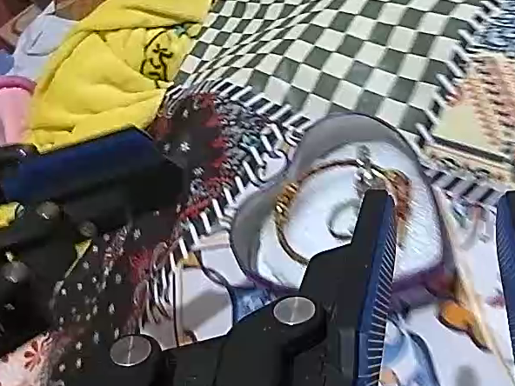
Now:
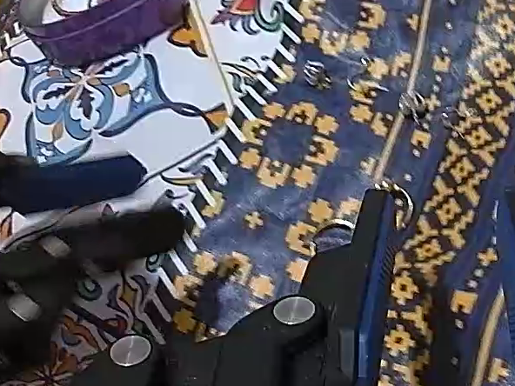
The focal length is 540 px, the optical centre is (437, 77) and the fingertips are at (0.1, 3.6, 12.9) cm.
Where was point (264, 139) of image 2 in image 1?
out of view
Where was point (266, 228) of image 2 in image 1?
out of view
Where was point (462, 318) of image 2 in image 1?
out of view
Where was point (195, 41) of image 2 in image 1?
[471, 325]
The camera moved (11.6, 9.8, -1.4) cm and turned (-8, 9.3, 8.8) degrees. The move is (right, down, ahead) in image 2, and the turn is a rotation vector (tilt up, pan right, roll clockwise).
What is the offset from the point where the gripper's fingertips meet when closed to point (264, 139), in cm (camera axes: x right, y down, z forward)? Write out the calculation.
Same point in image 1: out of view, so can't triangulate
Depth by eye ≈ 21.6 cm
Right of the camera ≈ -7.2 cm
Down from the camera ≈ 2.6 cm
Offset = (right, down, depth) − fingertips = (-7.2, 2.6, 21.6) − (0.1, 3.6, 12.9) = (-7.3, -1.0, 8.7) cm
Between the fingers? no
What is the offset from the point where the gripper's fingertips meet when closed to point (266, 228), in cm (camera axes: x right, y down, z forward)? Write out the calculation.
Same point in image 1: out of view, so can't triangulate
Depth by eye ≈ 19.5 cm
Right of the camera ≈ -6.6 cm
Down from the camera ≈ 5.8 cm
Offset = (right, down, depth) − fingertips = (-6.6, 5.8, 19.5) − (0.1, 3.6, 12.9) = (-6.7, 2.2, 6.6) cm
Between the fingers? no
